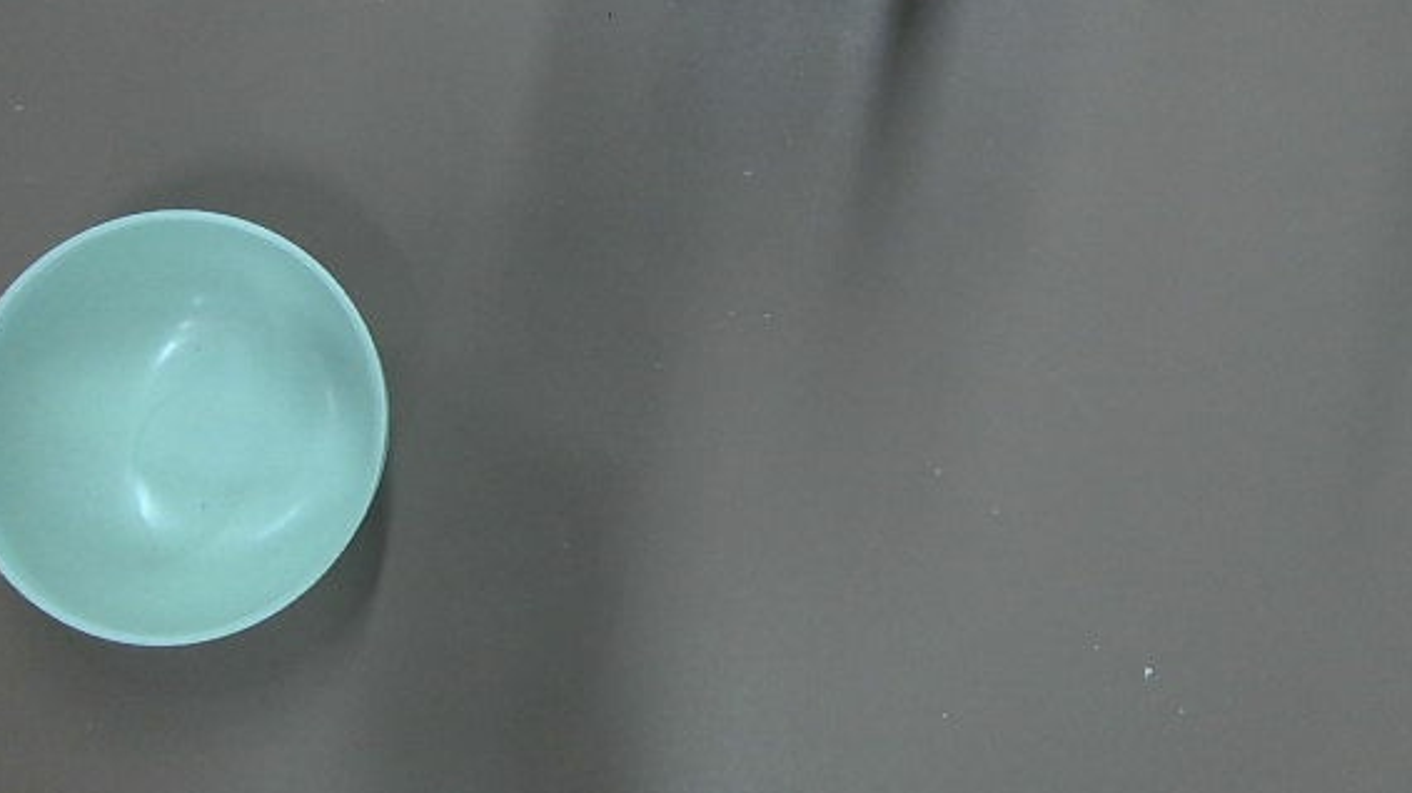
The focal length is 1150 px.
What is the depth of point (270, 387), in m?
0.408
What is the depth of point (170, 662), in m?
0.404
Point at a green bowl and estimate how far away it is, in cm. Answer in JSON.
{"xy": [173, 395], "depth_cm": 40.7}
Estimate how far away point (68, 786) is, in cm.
40.0
